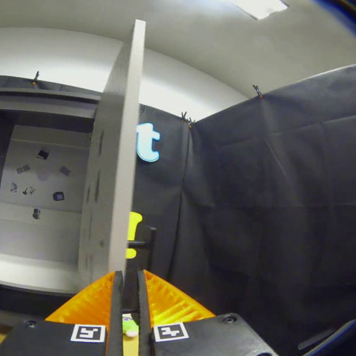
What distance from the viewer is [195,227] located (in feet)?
4.027

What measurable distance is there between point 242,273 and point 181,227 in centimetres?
50.5

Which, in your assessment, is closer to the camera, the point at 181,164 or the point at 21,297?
the point at 21,297

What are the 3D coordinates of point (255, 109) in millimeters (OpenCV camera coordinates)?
(477, -447, 1068)

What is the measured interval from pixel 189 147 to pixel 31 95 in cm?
108.9

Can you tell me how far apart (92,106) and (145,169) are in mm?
672

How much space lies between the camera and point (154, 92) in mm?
1429

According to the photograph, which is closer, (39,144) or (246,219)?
(39,144)

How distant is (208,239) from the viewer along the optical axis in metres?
1.150

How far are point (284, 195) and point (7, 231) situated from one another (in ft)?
3.825

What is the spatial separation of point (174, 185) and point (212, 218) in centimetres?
33.6

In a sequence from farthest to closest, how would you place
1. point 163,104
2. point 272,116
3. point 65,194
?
point 163,104 > point 272,116 > point 65,194

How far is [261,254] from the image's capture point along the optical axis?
0.867 meters

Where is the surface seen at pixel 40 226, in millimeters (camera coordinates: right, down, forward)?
(-481, 200, 586)

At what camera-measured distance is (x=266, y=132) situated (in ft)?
3.269

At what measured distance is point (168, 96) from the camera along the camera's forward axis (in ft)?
4.916

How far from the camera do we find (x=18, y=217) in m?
0.545

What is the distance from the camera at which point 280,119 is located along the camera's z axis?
939 millimetres

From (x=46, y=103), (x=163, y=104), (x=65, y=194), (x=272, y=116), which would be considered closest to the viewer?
(x=46, y=103)

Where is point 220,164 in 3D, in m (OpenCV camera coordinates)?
(0.263, -0.092, 1.212)

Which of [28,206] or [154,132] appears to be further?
[154,132]

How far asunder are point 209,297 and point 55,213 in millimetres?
986

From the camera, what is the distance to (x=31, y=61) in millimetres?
900
